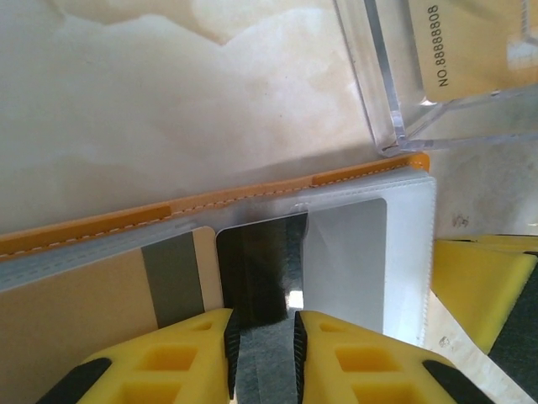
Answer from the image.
**Nudging the tan numbered card near (x=471, y=42) so it sits nearer the image's vertical centre line means moving it which way, left or right?**
left

**If the robot grabbed at the view's centre and missed the tan numbered card near (x=471, y=42), on which side of the tan numbered card near (x=471, y=42) did that attempt land, right or left?**
left

